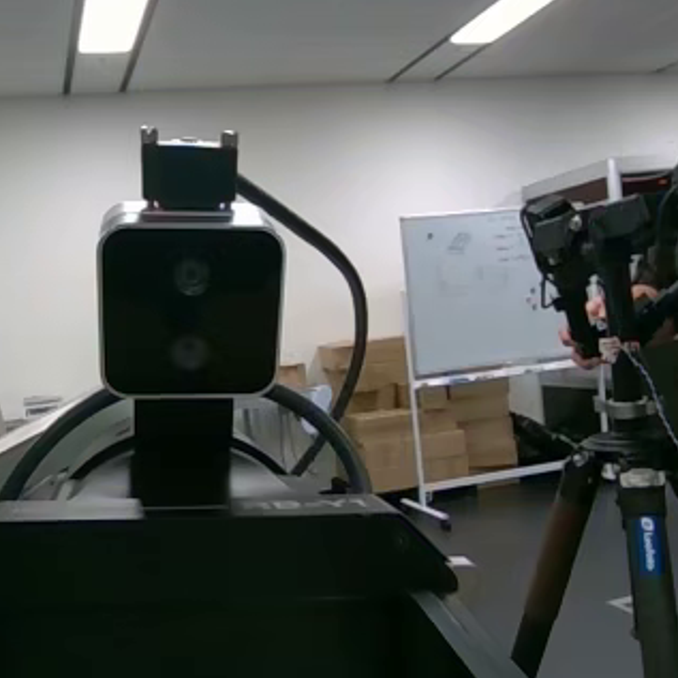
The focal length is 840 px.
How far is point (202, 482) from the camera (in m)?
0.205
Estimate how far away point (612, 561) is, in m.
3.650
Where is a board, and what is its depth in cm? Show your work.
Pixel: (465, 289)
Opposite edges: (471, 213), (490, 368)
Size in pixels = √((490 − 471)² + (368 − 213)²) = 156 px
Physical size ≈ 89.1 cm
Distance from the camera = focal length × physical size ÷ size in pixels = 840 × 89.1 ÷ 156 = 479.8 cm
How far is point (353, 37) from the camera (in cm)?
474.6
